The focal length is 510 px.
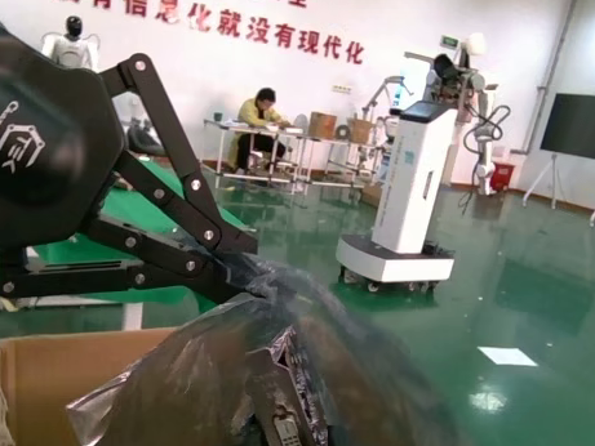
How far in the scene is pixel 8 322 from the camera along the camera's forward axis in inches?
81.63

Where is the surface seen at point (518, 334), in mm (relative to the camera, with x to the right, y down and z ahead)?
(1261, 642, 2926)

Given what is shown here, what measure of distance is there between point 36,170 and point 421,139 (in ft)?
9.992

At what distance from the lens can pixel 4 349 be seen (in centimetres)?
39.8

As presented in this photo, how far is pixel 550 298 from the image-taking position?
11.920ft

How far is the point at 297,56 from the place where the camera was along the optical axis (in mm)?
6546

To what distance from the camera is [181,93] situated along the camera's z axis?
609.6 cm

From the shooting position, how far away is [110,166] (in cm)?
20.1

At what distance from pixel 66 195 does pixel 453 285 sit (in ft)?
11.818

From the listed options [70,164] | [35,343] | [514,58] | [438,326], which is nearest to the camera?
[70,164]

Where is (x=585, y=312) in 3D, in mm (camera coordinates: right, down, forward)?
(1947, 611, 3485)

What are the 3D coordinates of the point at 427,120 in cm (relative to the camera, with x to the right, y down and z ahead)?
(76.2, -60.0, 306.0)

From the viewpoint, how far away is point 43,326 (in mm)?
2090

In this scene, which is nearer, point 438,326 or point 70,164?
point 70,164

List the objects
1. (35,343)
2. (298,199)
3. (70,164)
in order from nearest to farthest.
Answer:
1. (70,164)
2. (35,343)
3. (298,199)

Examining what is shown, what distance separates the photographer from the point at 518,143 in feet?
25.001

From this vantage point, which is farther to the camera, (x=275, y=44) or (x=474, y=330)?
(x=275, y=44)

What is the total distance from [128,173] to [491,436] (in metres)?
2.075

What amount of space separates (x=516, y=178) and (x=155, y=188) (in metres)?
7.788

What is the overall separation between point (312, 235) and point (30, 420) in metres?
3.889

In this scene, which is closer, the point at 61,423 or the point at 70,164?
the point at 70,164

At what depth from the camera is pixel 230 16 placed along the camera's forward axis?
6089mm

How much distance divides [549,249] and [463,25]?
3.661 metres
